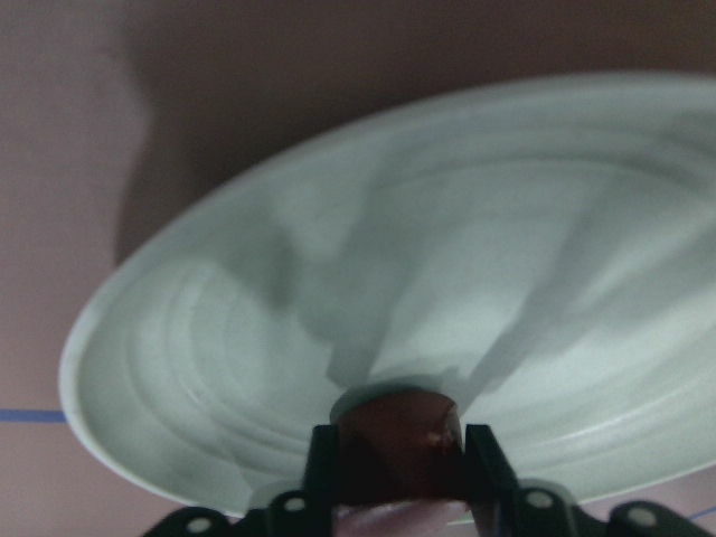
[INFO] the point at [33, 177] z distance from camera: 9.4 centimetres
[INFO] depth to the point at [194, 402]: 14.9 centimetres
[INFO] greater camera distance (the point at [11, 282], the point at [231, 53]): the point at [11, 282]
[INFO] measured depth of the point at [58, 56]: 7.7 centimetres
